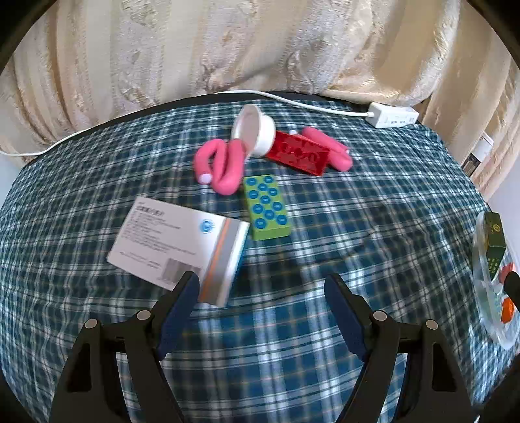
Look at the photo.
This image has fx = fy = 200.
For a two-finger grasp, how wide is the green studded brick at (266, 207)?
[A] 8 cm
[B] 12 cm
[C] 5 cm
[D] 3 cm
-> [D]
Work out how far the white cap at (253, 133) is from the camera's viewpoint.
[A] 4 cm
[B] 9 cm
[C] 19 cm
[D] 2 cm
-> [C]
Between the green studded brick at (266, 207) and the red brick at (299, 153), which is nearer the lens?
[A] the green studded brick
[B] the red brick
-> [A]
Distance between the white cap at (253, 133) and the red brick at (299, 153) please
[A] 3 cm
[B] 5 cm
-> [B]
